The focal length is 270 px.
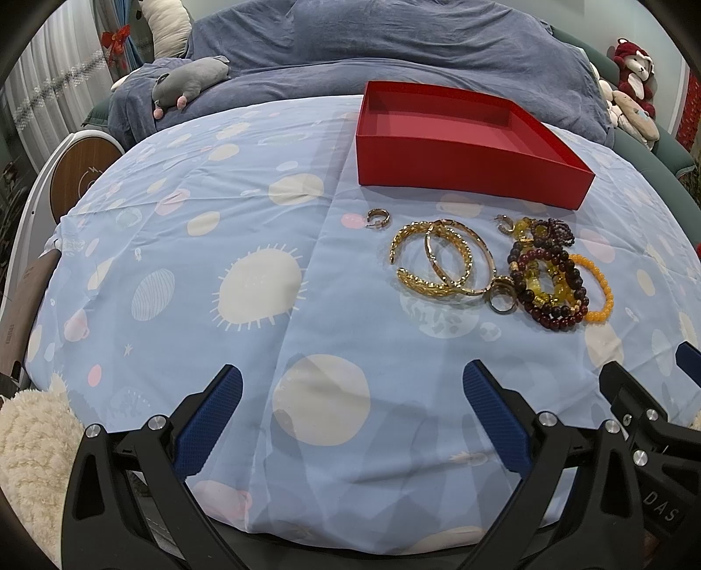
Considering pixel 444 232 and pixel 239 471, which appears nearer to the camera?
pixel 239 471

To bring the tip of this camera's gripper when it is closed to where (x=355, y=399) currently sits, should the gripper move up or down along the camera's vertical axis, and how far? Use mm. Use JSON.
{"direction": "down", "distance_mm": 23}

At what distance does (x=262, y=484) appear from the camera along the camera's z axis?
0.101 metres

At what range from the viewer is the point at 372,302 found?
0.524 feet

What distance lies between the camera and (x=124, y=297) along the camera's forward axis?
0.170 m

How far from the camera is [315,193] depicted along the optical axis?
226mm

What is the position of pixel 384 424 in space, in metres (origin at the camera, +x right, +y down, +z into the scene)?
(0.016, 0.068, 0.119)

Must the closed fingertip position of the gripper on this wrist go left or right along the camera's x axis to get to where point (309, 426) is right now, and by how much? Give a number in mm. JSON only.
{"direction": "left", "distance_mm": 20}

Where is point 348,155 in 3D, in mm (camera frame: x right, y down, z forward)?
(-2, -138, 266)

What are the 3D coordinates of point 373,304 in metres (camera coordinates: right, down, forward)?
(0.013, 0.011, 0.159)

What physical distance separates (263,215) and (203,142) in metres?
0.272

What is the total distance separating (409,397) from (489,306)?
0.077 m

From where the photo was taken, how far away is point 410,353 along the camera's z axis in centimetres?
14.0

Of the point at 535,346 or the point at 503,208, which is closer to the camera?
the point at 535,346

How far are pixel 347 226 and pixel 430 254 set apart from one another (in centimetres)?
6.9

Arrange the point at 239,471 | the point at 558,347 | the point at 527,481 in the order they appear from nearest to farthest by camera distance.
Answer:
the point at 527,481 → the point at 239,471 → the point at 558,347

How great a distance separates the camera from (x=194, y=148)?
0.332m

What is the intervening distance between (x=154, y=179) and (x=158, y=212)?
0.112m

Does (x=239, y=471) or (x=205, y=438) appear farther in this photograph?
(x=239, y=471)

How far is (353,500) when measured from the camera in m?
0.096

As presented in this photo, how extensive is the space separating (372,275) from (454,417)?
0.324 ft

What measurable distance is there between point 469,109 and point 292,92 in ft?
2.218

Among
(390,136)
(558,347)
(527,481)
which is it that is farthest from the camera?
(390,136)

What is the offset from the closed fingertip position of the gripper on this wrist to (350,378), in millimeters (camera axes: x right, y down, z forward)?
(0, 14, 3)

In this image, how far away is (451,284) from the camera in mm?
156

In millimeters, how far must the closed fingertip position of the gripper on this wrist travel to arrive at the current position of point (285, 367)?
37

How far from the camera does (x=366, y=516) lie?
0.298ft
